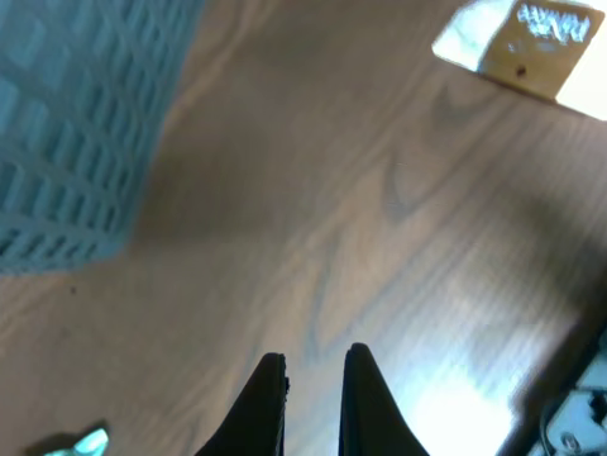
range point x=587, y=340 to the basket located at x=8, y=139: 16.1 inches.
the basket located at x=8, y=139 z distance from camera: 7.9 inches.
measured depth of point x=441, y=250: 13.5 inches.
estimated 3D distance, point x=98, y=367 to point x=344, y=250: 9.5 inches.
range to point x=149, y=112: 13.6 inches.
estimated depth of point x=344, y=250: 13.8 inches.
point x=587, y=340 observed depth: 12.6 inches.
